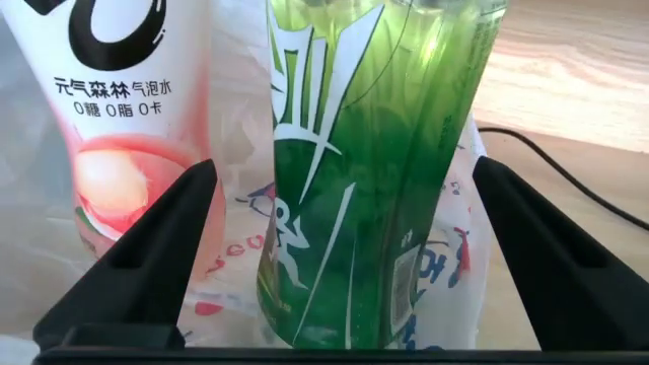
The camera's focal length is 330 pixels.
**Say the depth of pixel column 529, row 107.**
Close to 39.6 centimeters.

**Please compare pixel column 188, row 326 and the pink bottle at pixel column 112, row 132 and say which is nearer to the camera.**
I'd say the pink bottle at pixel column 112, row 132.

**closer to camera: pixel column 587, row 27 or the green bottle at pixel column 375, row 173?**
Looks like the green bottle at pixel column 375, row 173.

